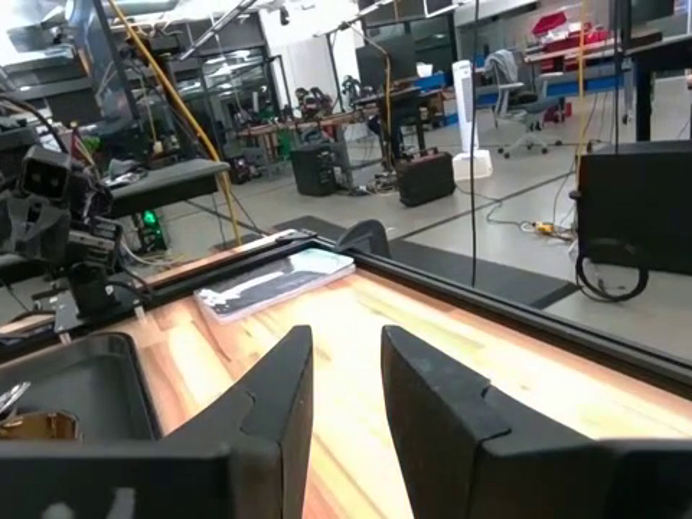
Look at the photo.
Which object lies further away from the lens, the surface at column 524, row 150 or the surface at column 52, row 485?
surface at column 524, row 150
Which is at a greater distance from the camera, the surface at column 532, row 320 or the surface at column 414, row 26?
surface at column 414, row 26
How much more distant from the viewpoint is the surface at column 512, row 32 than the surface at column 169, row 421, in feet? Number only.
17.5
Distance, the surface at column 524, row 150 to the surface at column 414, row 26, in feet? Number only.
6.0
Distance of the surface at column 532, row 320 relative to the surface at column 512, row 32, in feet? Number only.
20.4
